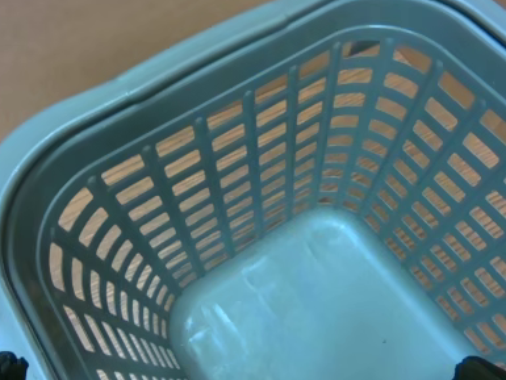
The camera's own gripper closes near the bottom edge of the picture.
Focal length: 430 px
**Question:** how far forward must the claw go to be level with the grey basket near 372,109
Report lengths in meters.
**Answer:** about 0.242 m

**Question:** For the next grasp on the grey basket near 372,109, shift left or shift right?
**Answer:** right

